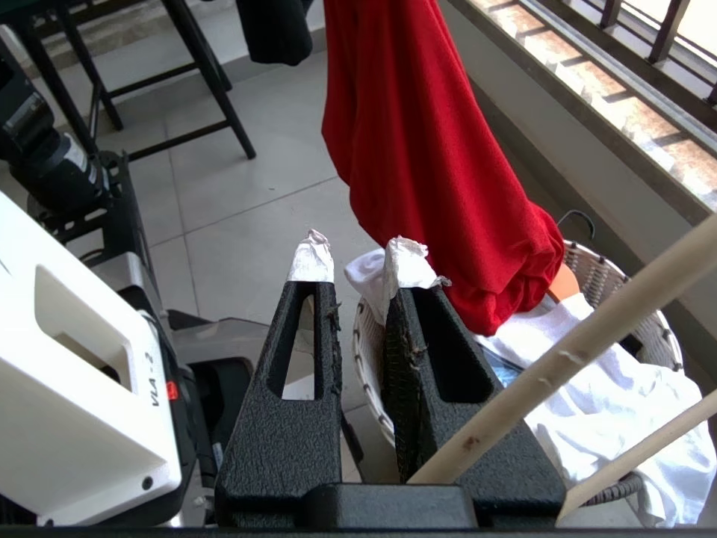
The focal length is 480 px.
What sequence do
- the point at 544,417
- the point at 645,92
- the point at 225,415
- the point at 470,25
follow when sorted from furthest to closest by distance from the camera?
the point at 470,25, the point at 645,92, the point at 225,415, the point at 544,417

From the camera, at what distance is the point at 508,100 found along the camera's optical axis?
3.857ft

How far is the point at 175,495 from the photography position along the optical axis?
1.411 ft

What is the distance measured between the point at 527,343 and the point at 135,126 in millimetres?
1501

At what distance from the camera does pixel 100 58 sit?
1.449 m

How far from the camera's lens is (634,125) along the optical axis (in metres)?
0.863

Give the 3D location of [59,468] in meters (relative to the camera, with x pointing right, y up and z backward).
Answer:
(-0.236, -0.158, -0.360)

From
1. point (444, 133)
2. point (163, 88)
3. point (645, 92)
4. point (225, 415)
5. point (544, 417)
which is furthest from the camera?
point (163, 88)

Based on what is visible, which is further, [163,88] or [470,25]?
[163,88]

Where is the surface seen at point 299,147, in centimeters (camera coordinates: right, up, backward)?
(-17.1, 35.3, -139.8)

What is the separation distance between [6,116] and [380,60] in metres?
0.427

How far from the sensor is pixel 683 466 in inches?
18.86

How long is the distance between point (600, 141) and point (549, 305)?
0.441m

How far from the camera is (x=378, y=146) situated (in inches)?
16.67

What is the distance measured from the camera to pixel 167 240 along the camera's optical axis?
4.176 ft

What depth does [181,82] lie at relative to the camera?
159.4cm

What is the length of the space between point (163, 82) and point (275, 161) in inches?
21.17

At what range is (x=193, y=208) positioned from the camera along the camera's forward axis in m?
1.330

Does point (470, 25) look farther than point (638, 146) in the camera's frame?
Yes

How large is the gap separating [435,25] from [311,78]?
4.308ft

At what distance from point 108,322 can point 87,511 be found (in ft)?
0.548

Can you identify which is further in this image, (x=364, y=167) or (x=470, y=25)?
(x=470, y=25)

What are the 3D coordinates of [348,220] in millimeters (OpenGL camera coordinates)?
(-26, 123, -1224)
